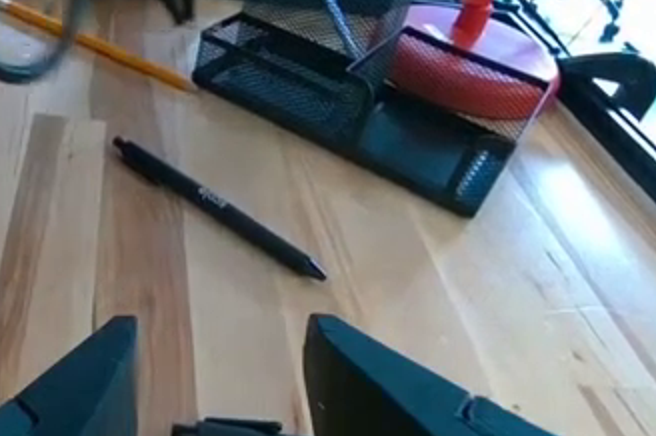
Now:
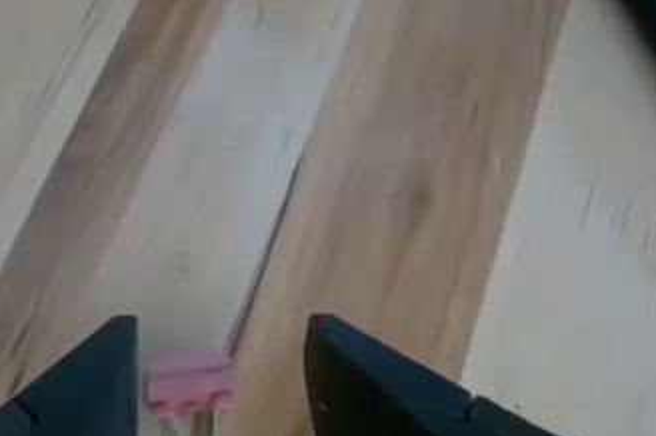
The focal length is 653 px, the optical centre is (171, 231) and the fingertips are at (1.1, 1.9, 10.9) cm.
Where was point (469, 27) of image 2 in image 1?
[145, 236]
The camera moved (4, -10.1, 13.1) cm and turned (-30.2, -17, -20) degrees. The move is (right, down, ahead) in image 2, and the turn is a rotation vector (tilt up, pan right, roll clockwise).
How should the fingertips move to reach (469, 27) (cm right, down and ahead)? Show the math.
In image 1: (145, 236)
Lens distortion: small
Corrected for the turn = (145, 236) rotated by (30.2, 17, 20) degrees = (424, -117)
Shift in y = -117 - 27 = -144 px
Pixels from centre = -117 - 231 = -348 px
Depth = (focal length * move down - pixels from centre * move ahead) / shift = (653 * (-10.1) - (-348) * 13.1) / (-144) = (-6595.3 - (-4558.8)) / (-144) = -2036.5 / (-144) = 14.1 cm
Right of the camera = (x - centre x) * depth / focal length = (469 - 171) * 14.1 / 653 = 6.4 cm
Down from the camera = (y - centre y) * depth / focal length = (27 - 231) * 14.1 / 653 = -4.4 cm
From the fingertips = (right, down, depth) - fingertips = (6.4, -4.4, 14.1) - (1.1, 1.9, 10.9) = (5.3, -6.3, 3.2) cm
Between the fingers? no
